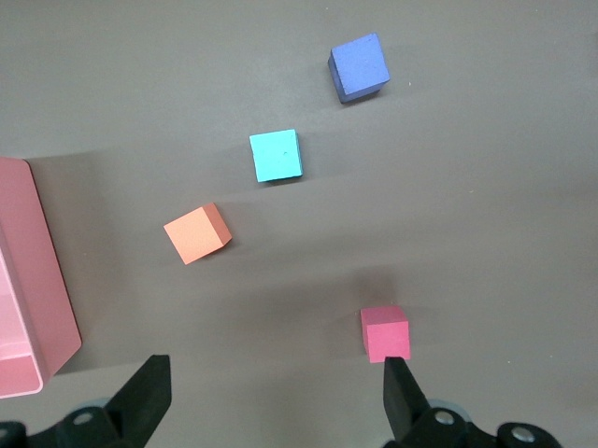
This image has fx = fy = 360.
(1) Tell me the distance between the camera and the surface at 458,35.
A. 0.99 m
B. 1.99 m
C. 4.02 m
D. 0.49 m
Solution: D
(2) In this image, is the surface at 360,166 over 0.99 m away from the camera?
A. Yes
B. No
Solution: B
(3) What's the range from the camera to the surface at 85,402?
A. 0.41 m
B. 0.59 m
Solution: B
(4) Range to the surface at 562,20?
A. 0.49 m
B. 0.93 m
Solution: A
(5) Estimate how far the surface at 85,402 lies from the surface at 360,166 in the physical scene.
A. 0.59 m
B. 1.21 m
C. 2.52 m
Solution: A
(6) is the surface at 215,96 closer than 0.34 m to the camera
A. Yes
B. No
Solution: B
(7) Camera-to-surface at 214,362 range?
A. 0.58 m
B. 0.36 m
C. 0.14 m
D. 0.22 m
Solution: A
